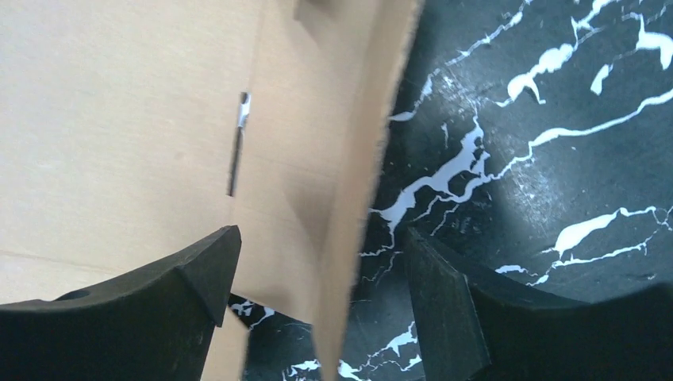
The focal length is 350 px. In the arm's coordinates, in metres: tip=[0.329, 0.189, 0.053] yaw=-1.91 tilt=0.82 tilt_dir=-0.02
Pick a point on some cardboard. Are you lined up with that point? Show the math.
Cardboard: pixel (127, 73)
Where the gripper would land if lowered vertically: (337, 223)
Offset right in the image ~ -0.135 m
Offset up in the image ~ 0.085 m
Image right, in the arm's axes = (cos(yaw), sin(yaw)) = (cos(-1.91), sin(-1.91)) = (-0.333, -0.943)
Image up, in the arm's axes = (-sin(yaw), cos(yaw)) = (0.943, -0.333)
Move = offset right * image right + offset up * image up = -0.135 * (-0.333, -0.943) + 0.085 * (0.943, -0.333) = (0.125, 0.099) m
New position = tip + move = (0.329, 0.189) + (0.125, 0.099) = (0.454, 0.288) m
Length of the move = sqrt(0.125**2 + 0.099**2) = 0.159 m
Lined up (within 0.02 m)? 0.159 >= 0.02, so no
